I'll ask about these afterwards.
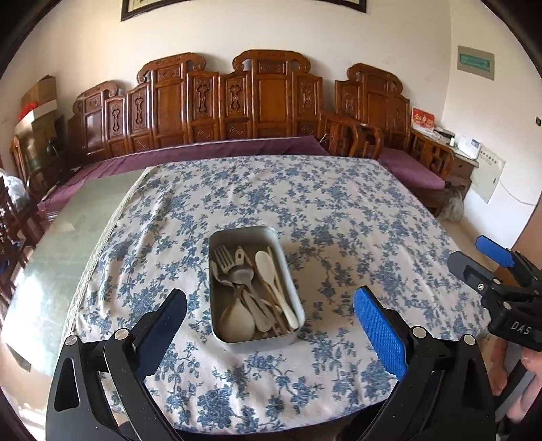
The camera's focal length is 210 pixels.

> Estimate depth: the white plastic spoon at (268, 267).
36.4 centimetres
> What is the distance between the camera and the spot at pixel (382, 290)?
34.5 centimetres
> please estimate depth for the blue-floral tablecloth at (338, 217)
50.6 centimetres
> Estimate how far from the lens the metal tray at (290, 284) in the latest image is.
31.0 centimetres
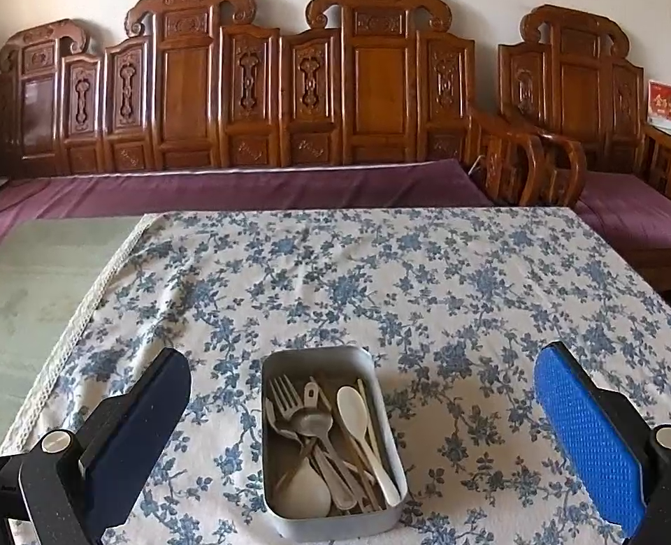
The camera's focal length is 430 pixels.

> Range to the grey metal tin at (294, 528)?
31.9 centimetres
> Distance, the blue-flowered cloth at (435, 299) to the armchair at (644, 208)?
101.4 centimetres
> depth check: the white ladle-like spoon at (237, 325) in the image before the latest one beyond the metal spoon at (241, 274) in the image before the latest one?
No
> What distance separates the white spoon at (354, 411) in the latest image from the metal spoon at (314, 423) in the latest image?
4.6 centimetres
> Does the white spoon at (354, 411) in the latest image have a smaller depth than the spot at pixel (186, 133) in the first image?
Yes
